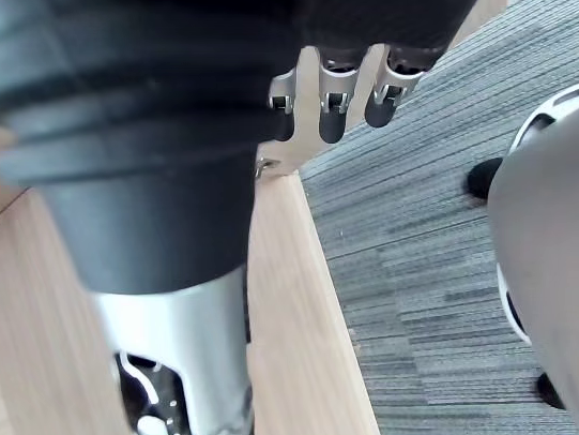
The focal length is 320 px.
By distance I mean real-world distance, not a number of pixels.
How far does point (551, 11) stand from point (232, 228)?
0.628 meters

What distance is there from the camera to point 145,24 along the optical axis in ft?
0.124

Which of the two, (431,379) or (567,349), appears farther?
(431,379)

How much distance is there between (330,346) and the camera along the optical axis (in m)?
0.631

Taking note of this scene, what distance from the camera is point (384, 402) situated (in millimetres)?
653

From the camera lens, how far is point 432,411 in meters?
0.606

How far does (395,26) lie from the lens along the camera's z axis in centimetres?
6.7

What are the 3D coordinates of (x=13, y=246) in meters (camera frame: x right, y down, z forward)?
(-0.342, 0.036, 0.390)

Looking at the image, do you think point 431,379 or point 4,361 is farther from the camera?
point 431,379

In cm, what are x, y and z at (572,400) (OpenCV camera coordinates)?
(14.2, 9.2, 16.3)

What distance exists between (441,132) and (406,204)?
0.135 m

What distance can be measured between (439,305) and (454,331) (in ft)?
0.160

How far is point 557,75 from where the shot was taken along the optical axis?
0.461 m

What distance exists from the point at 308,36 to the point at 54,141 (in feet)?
0.163

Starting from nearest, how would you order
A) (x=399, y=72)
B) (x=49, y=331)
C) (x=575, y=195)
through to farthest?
(x=399, y=72) < (x=575, y=195) < (x=49, y=331)

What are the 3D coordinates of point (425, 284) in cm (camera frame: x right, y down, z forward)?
(24.6, 12.1, 59.2)

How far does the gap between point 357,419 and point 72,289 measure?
553 millimetres

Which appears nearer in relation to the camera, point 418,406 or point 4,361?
point 4,361

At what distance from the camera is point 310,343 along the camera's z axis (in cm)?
65.4

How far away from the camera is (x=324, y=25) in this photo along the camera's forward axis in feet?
0.208

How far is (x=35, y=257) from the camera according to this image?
1.218 feet

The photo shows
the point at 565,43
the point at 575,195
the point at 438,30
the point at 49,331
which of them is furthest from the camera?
the point at 565,43

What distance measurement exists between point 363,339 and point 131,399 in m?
0.670
